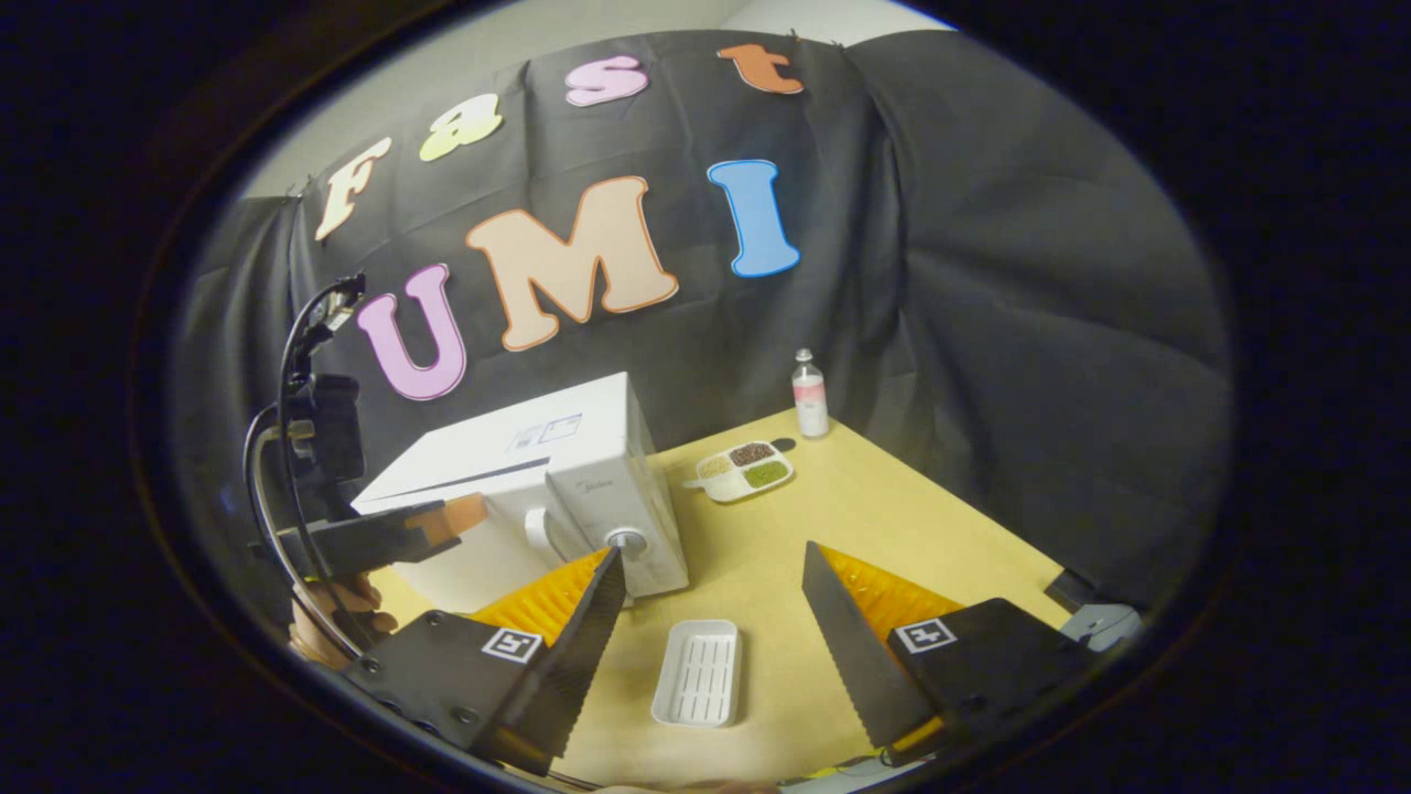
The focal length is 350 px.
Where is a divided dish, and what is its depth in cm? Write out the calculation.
Position in the image: (741, 471)
Edges: (699, 488), (785, 456)
Size in the image = sqrt((785 - 699)^2 + (488 - 456)^2) = 92 px
Real size: about 16.9 cm
Distance from the camera = focal length * real size / size in the image = 350 * 16.9 / 92 = 64.3 cm
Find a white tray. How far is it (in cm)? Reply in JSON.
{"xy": [697, 673], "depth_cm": 25.7}
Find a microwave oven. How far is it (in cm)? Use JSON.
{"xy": [529, 484], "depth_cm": 29.2}
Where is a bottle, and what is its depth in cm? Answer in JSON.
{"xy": [810, 394], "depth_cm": 64.1}
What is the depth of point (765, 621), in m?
0.324
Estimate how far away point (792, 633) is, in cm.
29.8
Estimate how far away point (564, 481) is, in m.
0.307
